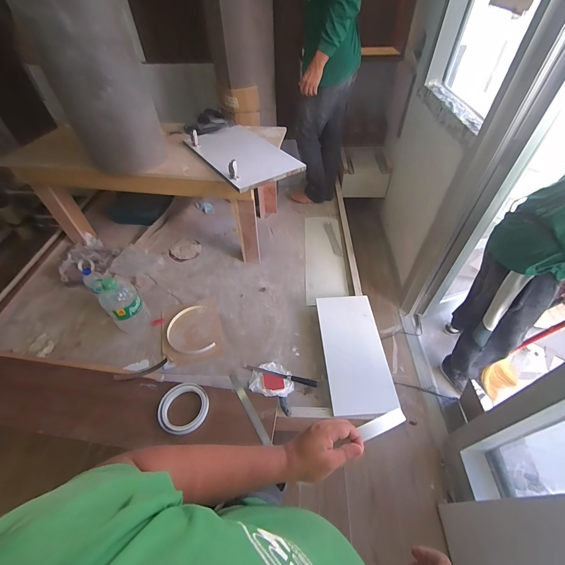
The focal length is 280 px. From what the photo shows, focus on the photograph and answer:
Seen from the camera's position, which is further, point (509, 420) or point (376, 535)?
point (376, 535)

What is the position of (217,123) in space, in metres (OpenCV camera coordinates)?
(-0.360, -0.876, 1.547)

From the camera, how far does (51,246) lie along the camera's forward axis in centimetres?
174.0

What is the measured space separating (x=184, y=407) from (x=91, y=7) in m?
1.35

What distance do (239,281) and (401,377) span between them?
3.389 ft

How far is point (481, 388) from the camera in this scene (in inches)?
58.31

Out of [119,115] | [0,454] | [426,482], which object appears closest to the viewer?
[119,115]

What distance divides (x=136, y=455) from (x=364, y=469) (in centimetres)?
121.6

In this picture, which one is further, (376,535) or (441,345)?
(441,345)

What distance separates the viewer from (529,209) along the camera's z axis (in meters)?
0.98

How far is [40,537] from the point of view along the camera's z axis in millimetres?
165

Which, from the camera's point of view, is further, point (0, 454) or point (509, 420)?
point (0, 454)

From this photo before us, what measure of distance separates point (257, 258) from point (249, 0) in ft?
3.85

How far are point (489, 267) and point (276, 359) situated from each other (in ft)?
3.12

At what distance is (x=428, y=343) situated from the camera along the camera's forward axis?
5.633ft

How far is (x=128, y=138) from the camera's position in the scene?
45.63 inches

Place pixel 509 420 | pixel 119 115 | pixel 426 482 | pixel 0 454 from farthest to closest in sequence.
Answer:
pixel 0 454 > pixel 426 482 > pixel 119 115 > pixel 509 420

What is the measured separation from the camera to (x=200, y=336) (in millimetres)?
1332

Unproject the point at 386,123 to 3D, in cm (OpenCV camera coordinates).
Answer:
(80.1, -122.1, 216.5)

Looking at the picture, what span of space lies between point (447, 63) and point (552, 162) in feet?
2.42

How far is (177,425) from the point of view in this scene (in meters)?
1.01

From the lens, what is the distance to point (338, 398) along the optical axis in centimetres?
105.5

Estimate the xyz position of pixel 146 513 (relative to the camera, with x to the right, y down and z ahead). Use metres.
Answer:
(-0.102, 0.173, 0.211)
